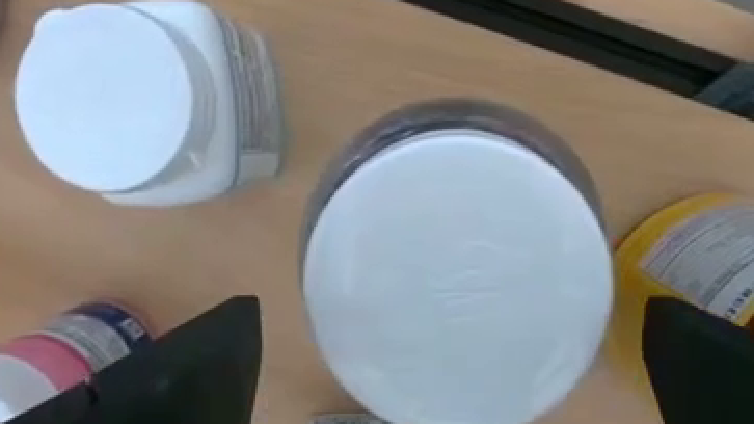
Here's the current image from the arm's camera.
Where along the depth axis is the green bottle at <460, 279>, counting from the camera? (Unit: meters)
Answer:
0.106 metres
